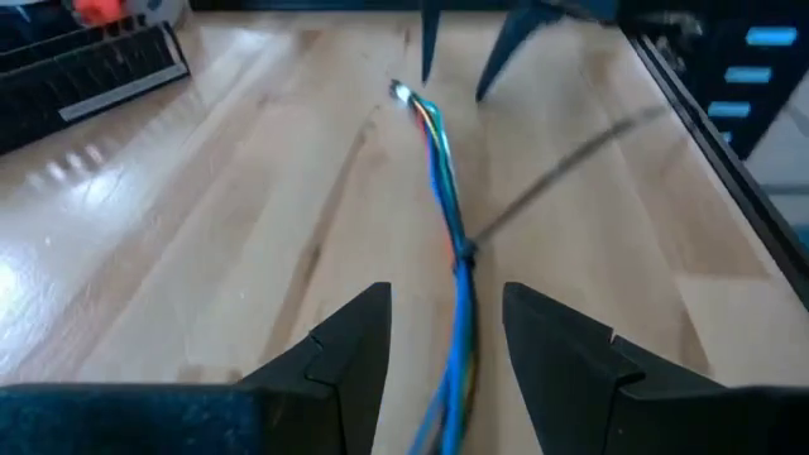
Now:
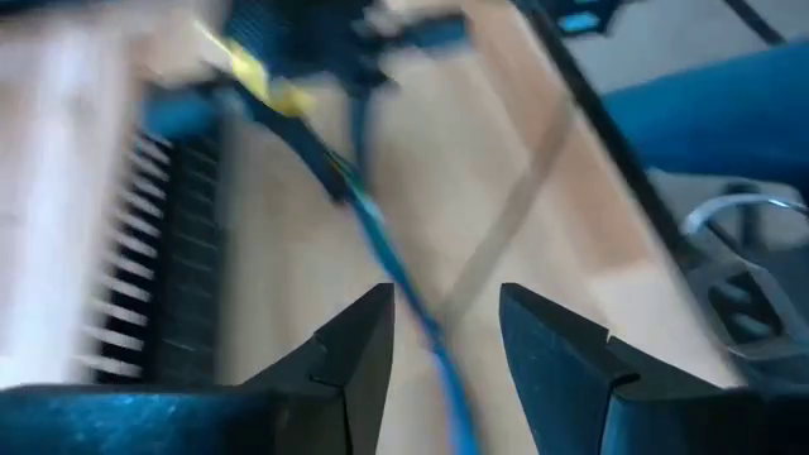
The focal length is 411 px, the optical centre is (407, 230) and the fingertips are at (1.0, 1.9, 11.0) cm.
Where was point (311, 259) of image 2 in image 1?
[372, 182]
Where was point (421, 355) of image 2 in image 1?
[446, 276]
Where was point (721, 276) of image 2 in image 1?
out of view
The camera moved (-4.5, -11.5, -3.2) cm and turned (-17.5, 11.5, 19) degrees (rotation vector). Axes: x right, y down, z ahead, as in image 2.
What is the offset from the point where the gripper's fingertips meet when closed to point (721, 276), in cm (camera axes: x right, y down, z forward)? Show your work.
In image 1: out of view, so can't triangulate
Depth ≈ 23.1 cm
Right of the camera ≈ 17.9 cm
Down from the camera ≈ 2.6 cm
Offset = (right, down, depth) − fingertips = (17.9, 2.6, 23.1) − (1.0, 1.9, 11.0) = (16.9, 0.7, 12.1) cm
Would closing now pinch that exact spot? no
